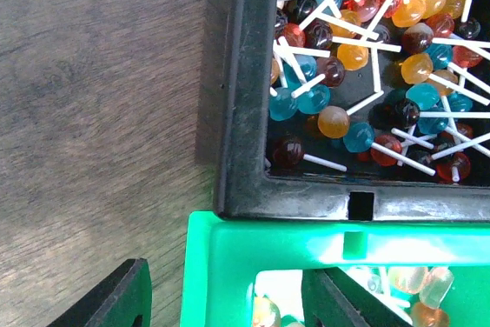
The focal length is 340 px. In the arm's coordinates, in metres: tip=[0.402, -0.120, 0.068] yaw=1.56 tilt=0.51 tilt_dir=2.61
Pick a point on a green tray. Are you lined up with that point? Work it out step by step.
Green tray: pixel (228, 252)
Going straight down, the gripper lands at: (227, 277)
Error right in the picture ≈ -0.004 m
Error up in the picture ≈ 0.011 m
Picture right, in the arm's axes = (cos(yaw), sin(yaw)) = (cos(1.56), sin(1.56)) = (0.011, 1.000)
Picture up, in the arm's axes = (-sin(yaw), cos(yaw)) = (-1.000, 0.011)
Move = error right × picture right + error up × picture up = -0.004 × (0.011, 1.000) + 0.011 × (-1.000, 0.011) = (-0.011, -0.004) m
Goal = tip + move = (0.402, -0.120) + (-0.011, -0.004) = (0.391, -0.124) m
Distance to move = √((-0.011)² + (-0.004)²) = 0.012 m
Lined up (within 0.02 m)? 0.012 < 0.02, so yes
